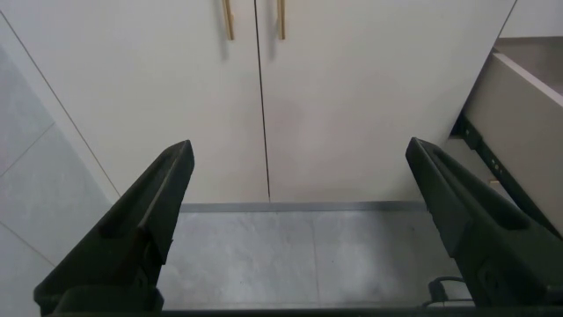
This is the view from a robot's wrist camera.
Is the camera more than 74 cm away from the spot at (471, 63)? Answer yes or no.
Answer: No.
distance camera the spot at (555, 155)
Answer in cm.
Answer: 41.2 cm.
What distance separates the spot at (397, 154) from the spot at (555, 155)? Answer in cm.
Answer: 30.7 cm.
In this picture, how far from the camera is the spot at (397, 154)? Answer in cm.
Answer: 69.4 cm.
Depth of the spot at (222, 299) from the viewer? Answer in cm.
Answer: 75.2 cm.
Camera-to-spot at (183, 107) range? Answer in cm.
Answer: 59.5 cm.
